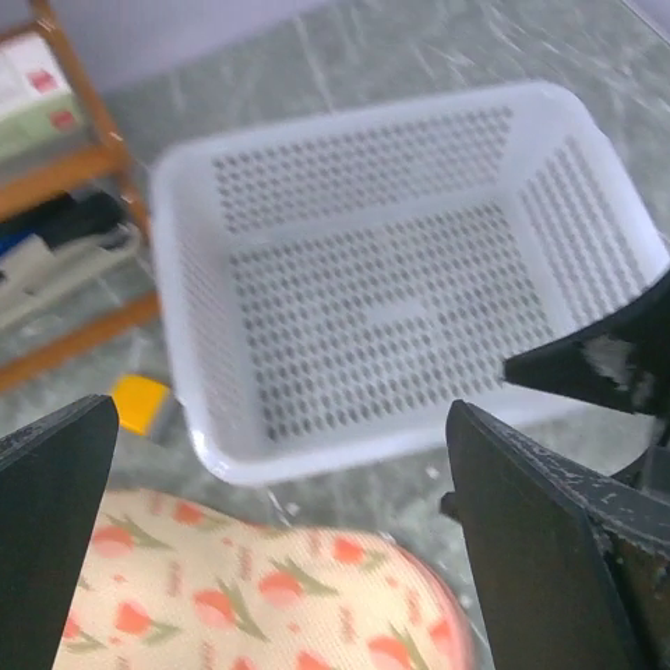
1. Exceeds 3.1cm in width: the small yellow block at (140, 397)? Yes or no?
Yes
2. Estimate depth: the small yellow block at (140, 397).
47.0cm
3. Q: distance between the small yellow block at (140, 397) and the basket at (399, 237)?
26.6cm
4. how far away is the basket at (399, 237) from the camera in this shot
54.7cm
